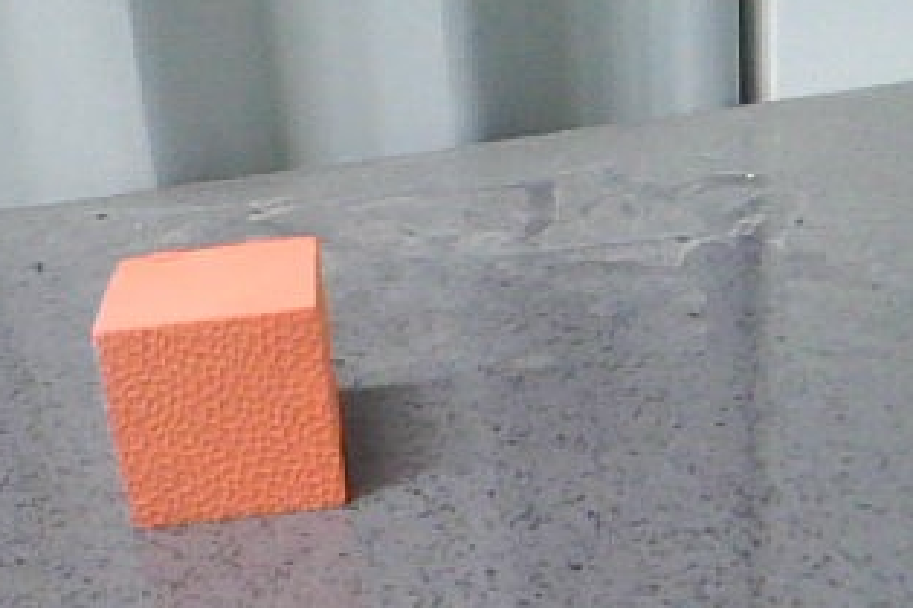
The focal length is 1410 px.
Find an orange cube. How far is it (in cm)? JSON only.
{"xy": [213, 340], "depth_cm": 35.8}
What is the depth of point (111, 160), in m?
0.723
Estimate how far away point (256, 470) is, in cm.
37.1
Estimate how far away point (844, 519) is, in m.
0.330
